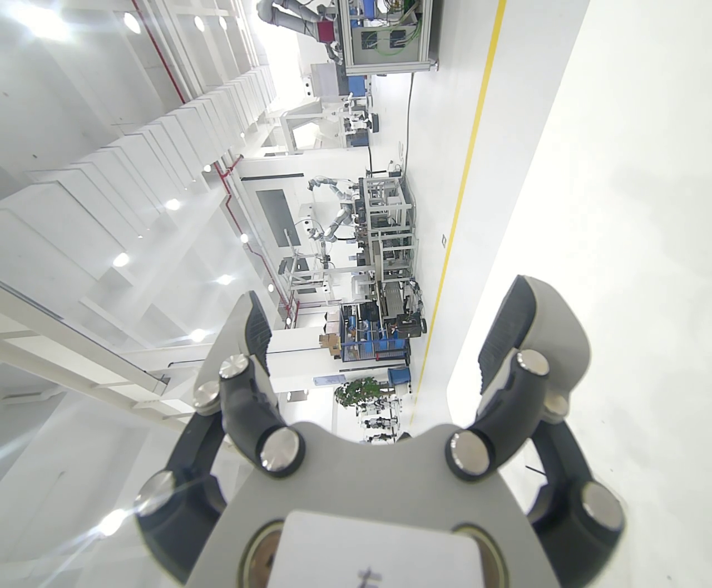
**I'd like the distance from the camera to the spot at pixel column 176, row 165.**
About 422.6 centimeters.

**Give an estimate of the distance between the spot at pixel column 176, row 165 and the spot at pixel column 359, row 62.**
About 372.7 centimeters.

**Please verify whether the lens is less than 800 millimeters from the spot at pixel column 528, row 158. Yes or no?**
No.

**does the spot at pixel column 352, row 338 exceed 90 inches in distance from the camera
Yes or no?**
Yes.

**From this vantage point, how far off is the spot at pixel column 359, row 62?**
About 242.3 centimeters.

